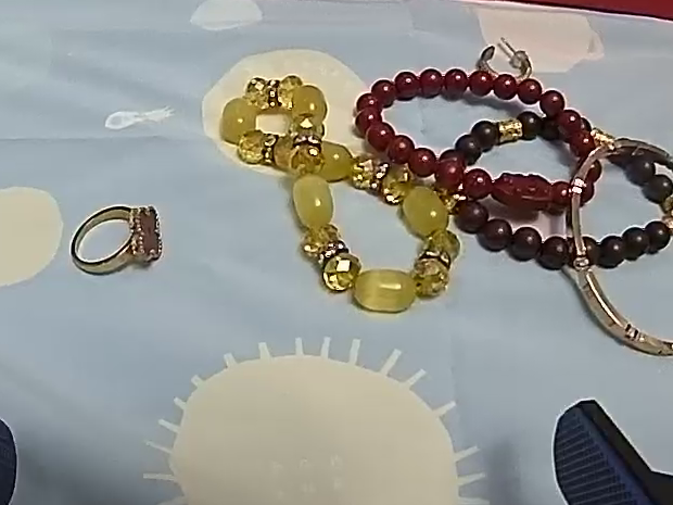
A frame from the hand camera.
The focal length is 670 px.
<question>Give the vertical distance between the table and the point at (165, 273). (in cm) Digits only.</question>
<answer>0.0</answer>
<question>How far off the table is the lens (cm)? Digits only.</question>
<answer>13.8</answer>
